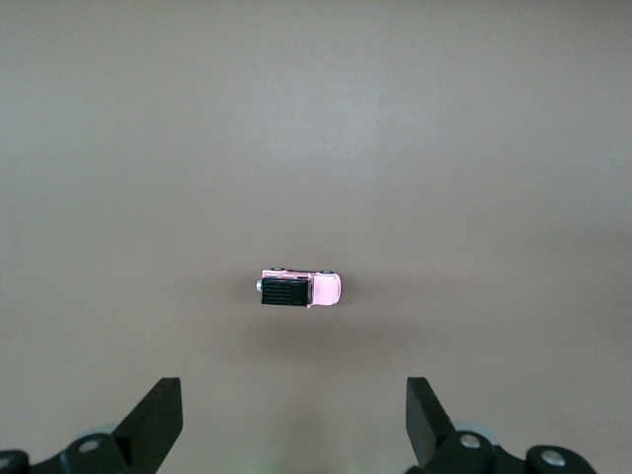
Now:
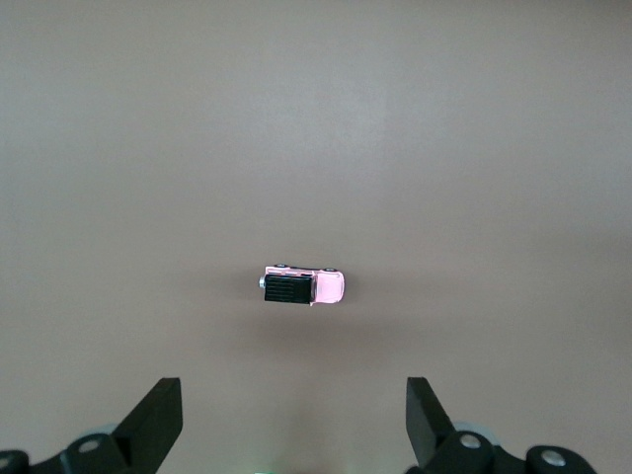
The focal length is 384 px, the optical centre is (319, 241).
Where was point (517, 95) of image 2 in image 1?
[509, 94]
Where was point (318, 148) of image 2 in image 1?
[312, 151]
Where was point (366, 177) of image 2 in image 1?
[361, 179]
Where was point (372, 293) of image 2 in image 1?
[369, 295]
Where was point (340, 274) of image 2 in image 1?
[336, 275]
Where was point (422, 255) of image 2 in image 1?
[417, 255]
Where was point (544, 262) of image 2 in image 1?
[540, 260]
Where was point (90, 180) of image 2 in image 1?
[87, 187]
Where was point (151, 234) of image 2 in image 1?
[148, 240]
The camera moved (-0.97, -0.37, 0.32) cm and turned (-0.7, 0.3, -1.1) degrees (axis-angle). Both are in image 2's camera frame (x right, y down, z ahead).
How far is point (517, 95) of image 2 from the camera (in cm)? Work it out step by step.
In image 1: (509, 94)
Lens distortion: small
Without the rotation = (509, 94) rotated by (0.7, -0.3, 1.1) degrees = (510, 93)
Disparity in x = 510 - 517 = -7 px, too small to triangulate
Depth: about 56.6 cm
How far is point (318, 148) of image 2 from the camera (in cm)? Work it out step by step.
In image 1: (312, 151)
Lens distortion: small
Without the rotation = (312, 151) rotated by (0.7, -0.3, 1.1) degrees = (312, 146)
Disparity in x = 312 - 318 = -6 px, too small to triangulate
Depth: about 59.1 cm
